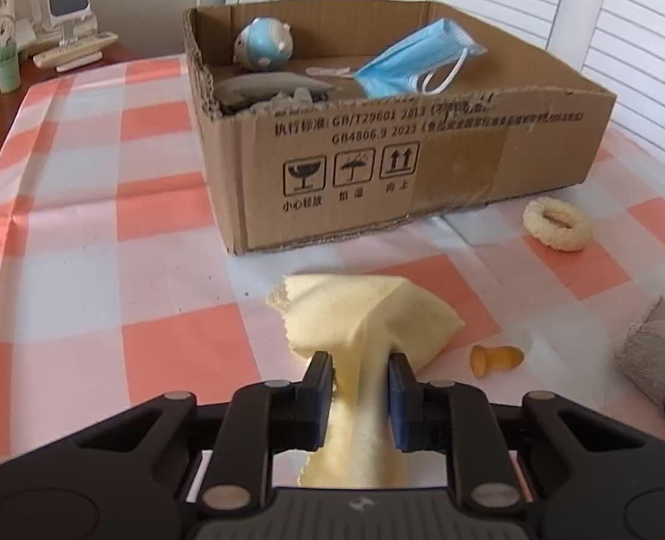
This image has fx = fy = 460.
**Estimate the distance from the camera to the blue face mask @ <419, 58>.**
Close to 11.1 inches.

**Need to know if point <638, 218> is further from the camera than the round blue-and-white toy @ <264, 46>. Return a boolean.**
False

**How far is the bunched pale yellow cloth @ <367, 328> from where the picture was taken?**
Roughly 6.0 inches.

